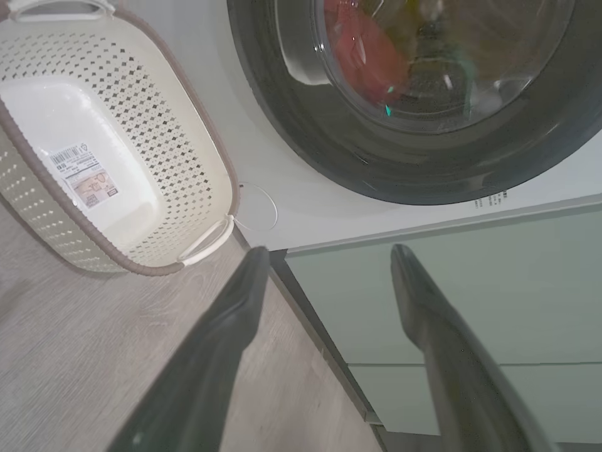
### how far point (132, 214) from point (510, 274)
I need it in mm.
roughly 690 millimeters

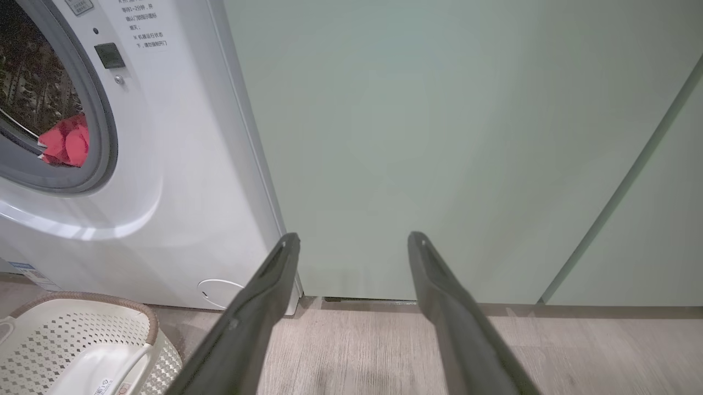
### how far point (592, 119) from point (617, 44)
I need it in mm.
roughly 70 millimeters

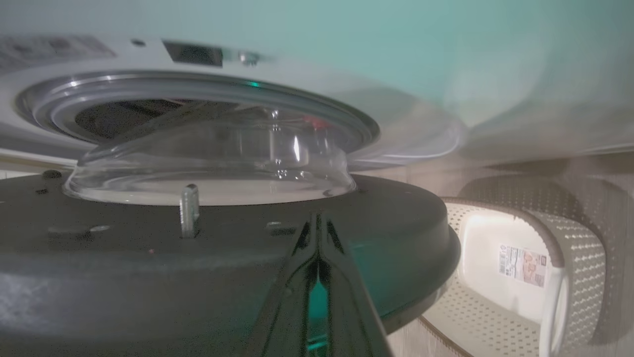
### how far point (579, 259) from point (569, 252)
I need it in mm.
roughly 26 millimeters

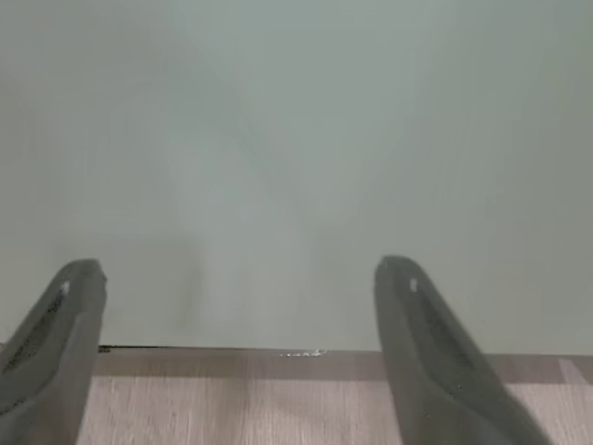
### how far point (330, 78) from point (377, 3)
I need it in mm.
roughly 36 millimeters

